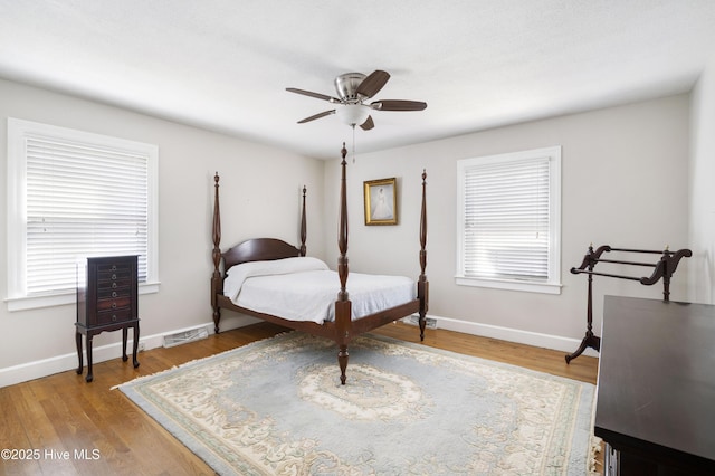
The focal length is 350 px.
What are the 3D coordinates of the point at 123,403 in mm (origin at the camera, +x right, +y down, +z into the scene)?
(-1685, 1194, 2514)

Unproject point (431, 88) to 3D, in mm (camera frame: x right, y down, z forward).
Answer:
(625, -1254, 2936)

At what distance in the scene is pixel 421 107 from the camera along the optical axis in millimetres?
2635

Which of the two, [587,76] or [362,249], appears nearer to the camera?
[587,76]

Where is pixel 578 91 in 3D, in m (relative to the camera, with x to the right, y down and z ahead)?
(1.87, -1.25, 2.97)

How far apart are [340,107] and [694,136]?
290 centimetres

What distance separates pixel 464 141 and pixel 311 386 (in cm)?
327

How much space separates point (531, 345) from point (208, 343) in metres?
3.56

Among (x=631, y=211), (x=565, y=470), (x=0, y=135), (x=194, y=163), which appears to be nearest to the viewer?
(x=565, y=470)

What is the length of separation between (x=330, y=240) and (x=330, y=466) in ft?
13.4

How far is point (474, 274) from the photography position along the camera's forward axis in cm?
427

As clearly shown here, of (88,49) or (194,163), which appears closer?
(88,49)

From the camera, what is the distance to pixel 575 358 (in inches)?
132

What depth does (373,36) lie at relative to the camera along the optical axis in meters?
2.13

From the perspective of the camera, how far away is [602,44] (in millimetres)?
2225

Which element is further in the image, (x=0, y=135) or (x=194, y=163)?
(x=194, y=163)

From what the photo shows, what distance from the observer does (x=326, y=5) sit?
1.86m

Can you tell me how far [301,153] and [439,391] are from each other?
153 inches

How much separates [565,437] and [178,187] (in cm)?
415

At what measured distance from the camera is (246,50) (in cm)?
233

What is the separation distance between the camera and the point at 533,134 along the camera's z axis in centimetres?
380

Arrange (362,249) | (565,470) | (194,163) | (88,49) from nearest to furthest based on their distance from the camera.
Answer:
1. (565,470)
2. (88,49)
3. (194,163)
4. (362,249)

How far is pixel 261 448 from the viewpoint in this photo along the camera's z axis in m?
2.01
